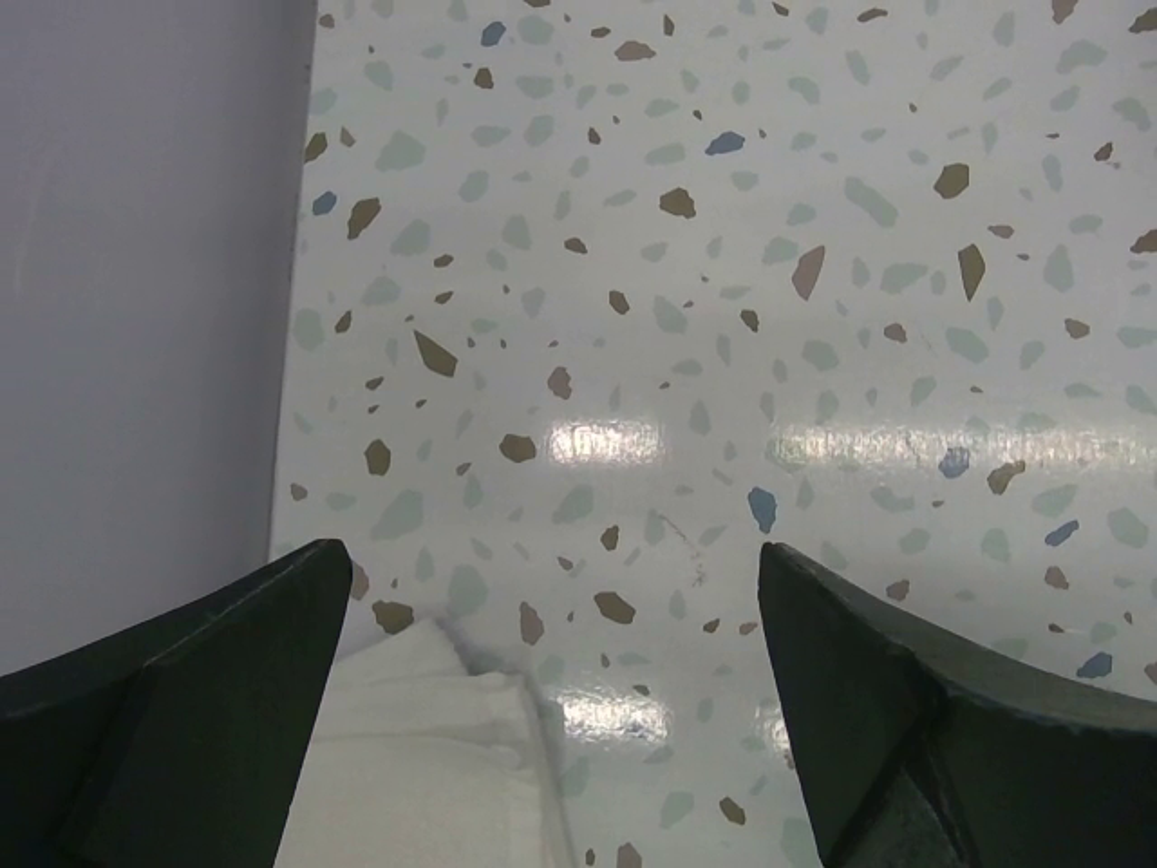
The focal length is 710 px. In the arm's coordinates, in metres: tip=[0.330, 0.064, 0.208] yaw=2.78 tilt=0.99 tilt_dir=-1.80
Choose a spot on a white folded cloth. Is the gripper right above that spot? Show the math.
White folded cloth: at (425, 760)
Spot straight below the gripper: (648, 545)
Error right in the image ≈ -0.099 m
Error up in the image ≈ -0.097 m
Image right, in the arm's axes = (cos(yaw), sin(yaw)) = (cos(2.78), sin(2.78)) = (-0.935, 0.354)
Image up, in the arm's axes = (-sin(yaw), cos(yaw)) = (-0.354, -0.935)
Move = error right × image right + error up × image up = -0.099 × (-0.935, 0.354) + (-0.097) × (-0.354, -0.935) = (0.127, 0.056) m
Target = tip + move = (0.330, 0.064) + (0.127, 0.056) = (0.457, 0.120) m
Distance to move = √(0.127² + 0.056²) = 0.139 m
Lined up (within 0.02 m)? 0.139 ≥ 0.02, so no
